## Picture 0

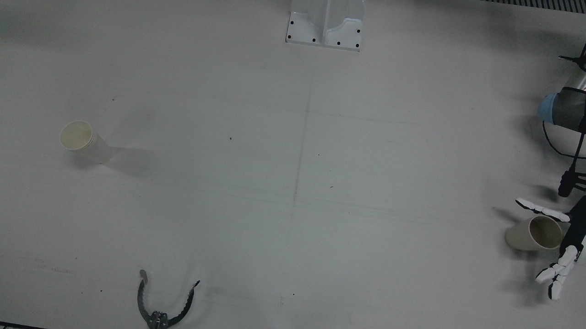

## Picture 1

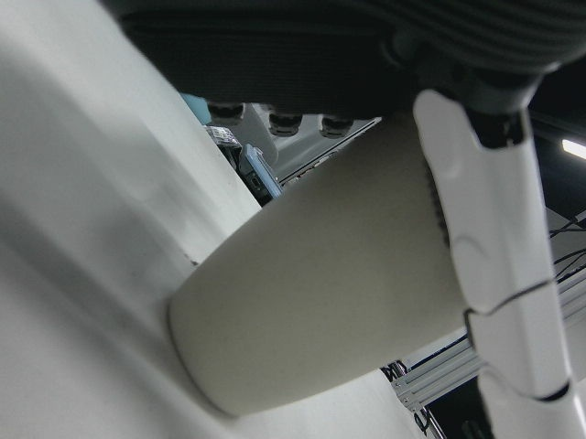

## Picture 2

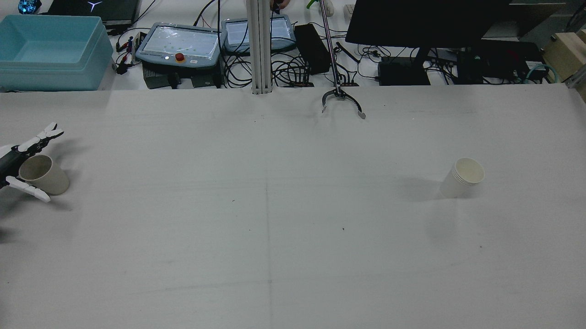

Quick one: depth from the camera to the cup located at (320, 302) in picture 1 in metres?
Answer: 0.114 m
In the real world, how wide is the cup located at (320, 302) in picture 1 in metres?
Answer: 0.059 m
